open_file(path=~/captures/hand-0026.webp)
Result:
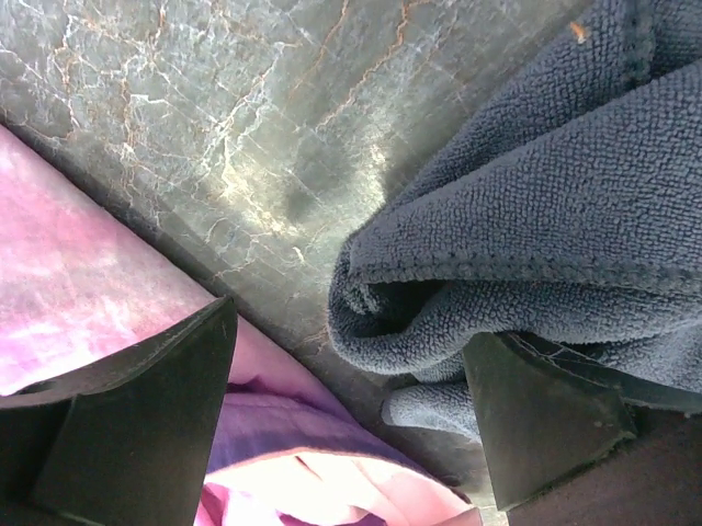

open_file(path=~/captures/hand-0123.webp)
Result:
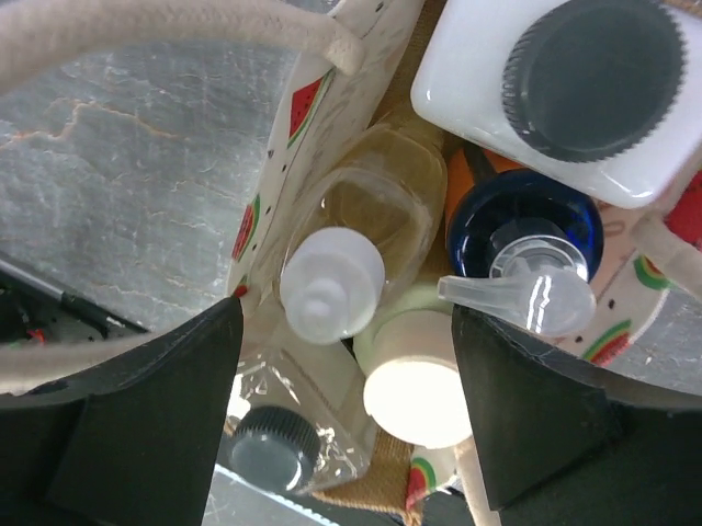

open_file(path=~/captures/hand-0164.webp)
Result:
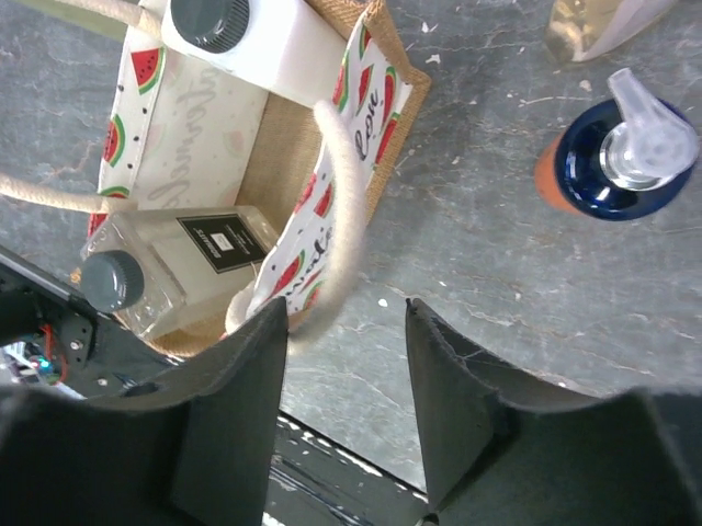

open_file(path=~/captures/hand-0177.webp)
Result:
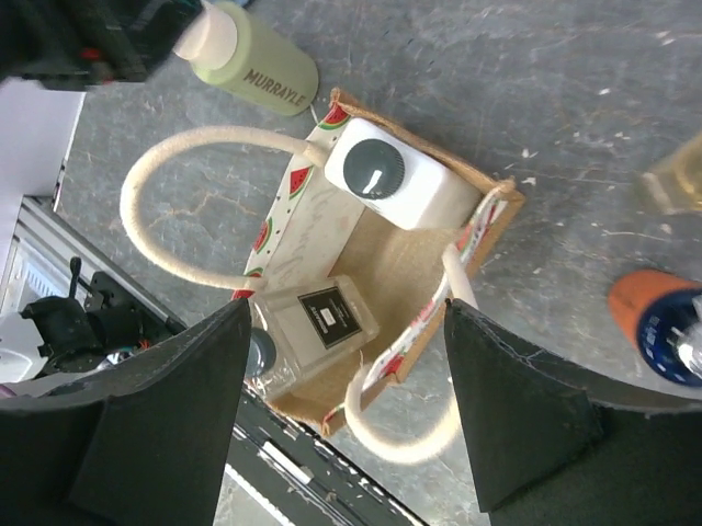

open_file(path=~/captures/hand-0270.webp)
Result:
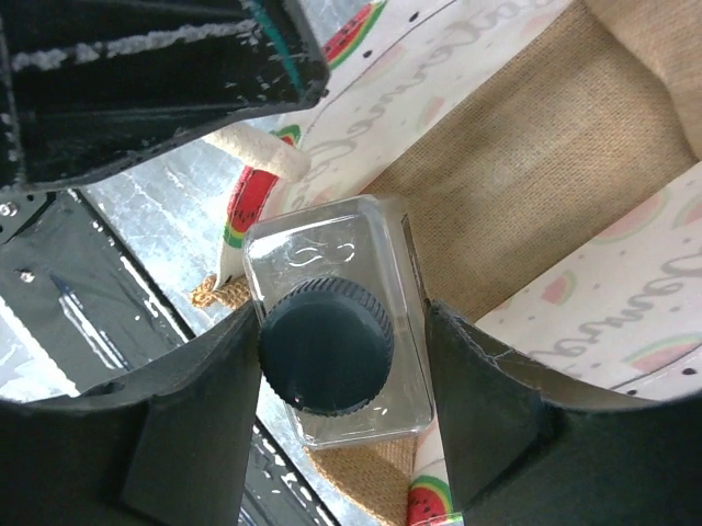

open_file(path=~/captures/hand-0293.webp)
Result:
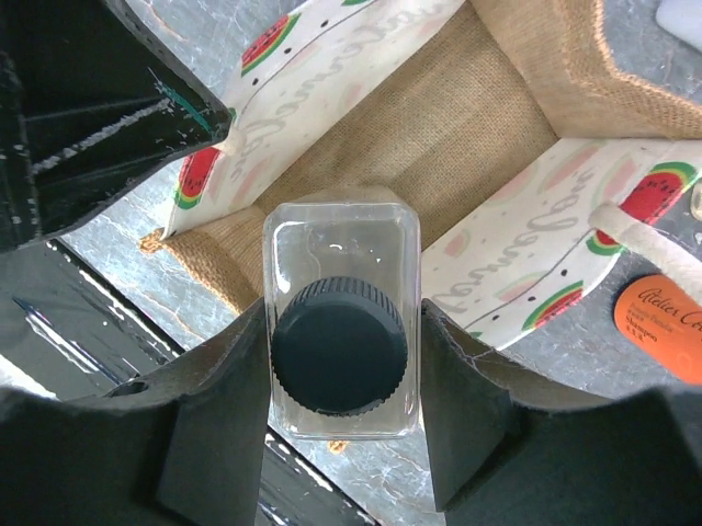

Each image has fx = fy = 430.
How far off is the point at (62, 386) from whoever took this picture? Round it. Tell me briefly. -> About 0.37m.
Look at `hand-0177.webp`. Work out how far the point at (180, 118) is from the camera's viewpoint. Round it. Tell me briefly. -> 0.54m.
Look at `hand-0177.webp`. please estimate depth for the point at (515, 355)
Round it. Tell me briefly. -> Roughly 0.09m from the viewpoint.
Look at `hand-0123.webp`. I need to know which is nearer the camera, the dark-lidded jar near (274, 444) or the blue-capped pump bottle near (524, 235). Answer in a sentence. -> The blue-capped pump bottle is in front.
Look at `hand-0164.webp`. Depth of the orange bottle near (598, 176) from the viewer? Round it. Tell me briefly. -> About 0.18m.
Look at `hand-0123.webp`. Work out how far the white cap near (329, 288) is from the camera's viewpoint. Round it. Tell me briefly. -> Roughly 0.12m from the viewpoint.
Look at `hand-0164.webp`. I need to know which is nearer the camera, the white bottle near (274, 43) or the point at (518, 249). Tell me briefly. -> the white bottle near (274, 43)
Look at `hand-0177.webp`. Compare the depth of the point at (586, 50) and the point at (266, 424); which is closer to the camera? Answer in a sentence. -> The closer one is the point at (586, 50).
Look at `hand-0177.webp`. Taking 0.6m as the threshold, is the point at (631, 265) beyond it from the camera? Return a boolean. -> false
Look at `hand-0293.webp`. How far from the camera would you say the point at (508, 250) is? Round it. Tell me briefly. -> Maybe 0.25m.
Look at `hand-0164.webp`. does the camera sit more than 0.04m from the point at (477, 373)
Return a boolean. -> true
